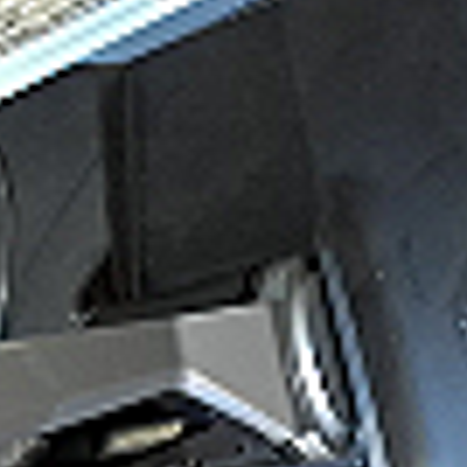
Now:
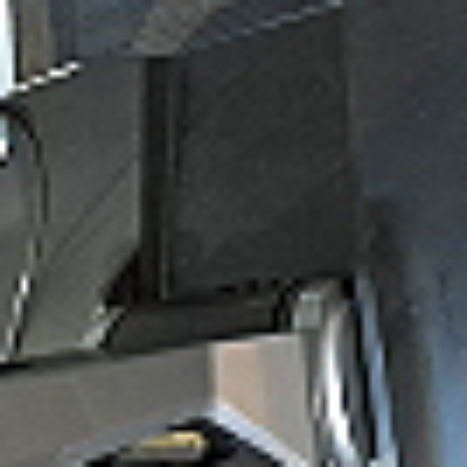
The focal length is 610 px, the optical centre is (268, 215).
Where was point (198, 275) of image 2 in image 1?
[168, 272]
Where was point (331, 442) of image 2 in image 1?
[308, 409]
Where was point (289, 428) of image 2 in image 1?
[265, 396]
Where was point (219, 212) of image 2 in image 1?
[184, 209]
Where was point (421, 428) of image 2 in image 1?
[398, 390]
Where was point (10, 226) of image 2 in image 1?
out of view
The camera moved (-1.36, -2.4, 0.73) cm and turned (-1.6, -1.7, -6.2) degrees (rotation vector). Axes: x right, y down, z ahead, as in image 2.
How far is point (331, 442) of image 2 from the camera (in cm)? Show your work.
In image 1: (308, 409)
Lens distortion: small
With the camera's turn undone = (308, 409) rotated by (1.6, 1.7, 6.2) degrees = (306, 395)
Shift in y = 395 - 442 = -47 px
Pixels from centre = 395 - 215 = 180 px
Depth = (focal length * move down - pixels from centre * move ahead) / shift = (610 * (-2.4) - 180 * 0.73) / (-47) = (-1464 - 131.4) / (-47) = -1595.4 / (-47) = 33.9 cm
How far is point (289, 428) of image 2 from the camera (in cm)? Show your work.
In image 1: (265, 396)
Lens distortion: small
With the camera's turn undone = (265, 396) rotated by (1.6, 1.7, 6.2) degrees = (265, 377)
Shift in y = 377 - 428 = -51 px
Pixels from centre = 377 - 215 = 162 px
Depth = (focal length * move down - pixels from centre * move ahead) / shift = (610 * (-2.4) - 162 * 0.73) / (-51) = (-1464 - 118.26) / (-51) = -1582.26 / (-51) = 31.0 cm
